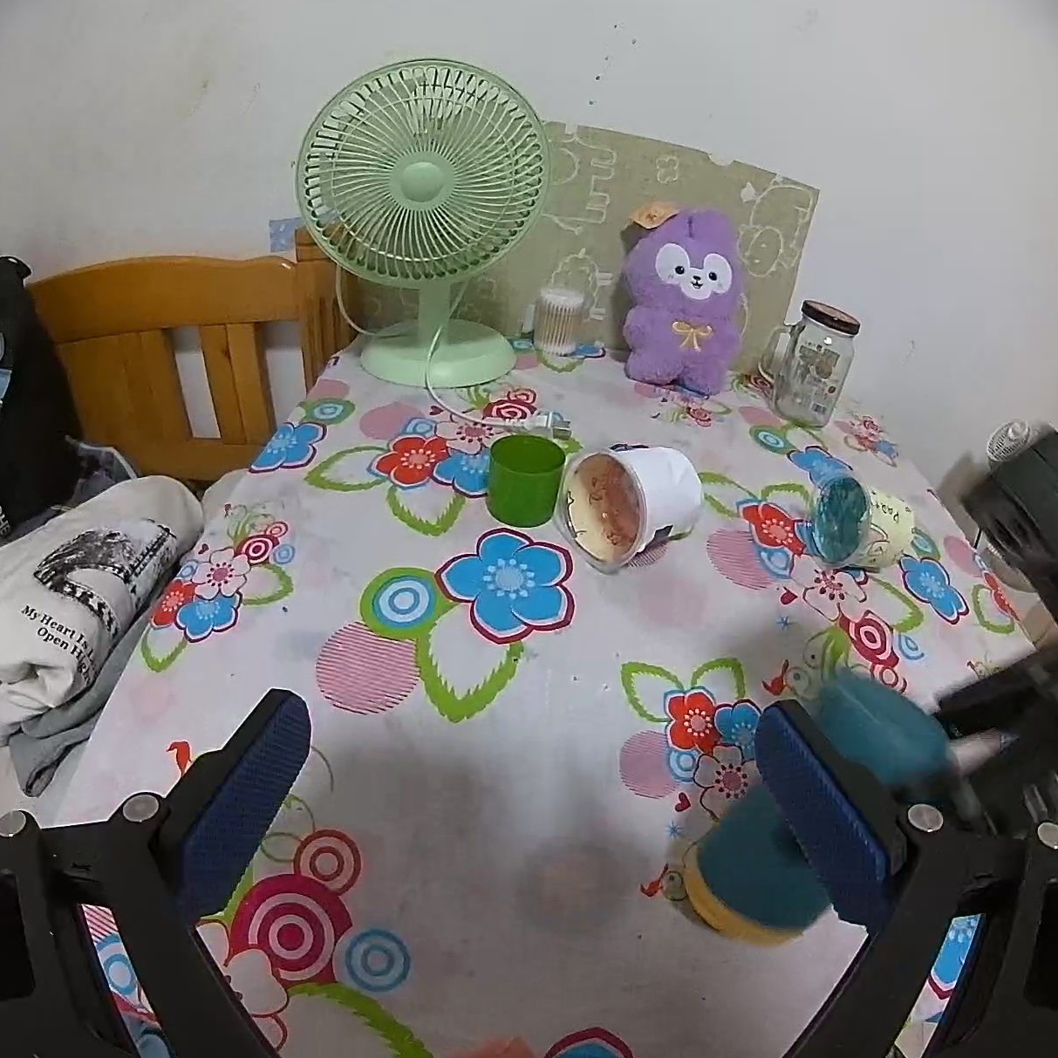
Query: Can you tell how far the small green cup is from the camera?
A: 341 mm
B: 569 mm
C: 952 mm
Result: A
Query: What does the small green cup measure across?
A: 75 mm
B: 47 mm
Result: B
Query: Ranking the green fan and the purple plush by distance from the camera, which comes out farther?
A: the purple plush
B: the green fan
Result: A
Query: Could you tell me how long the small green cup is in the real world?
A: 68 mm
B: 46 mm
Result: A
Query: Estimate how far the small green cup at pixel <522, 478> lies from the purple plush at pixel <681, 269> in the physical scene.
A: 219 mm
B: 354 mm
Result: B
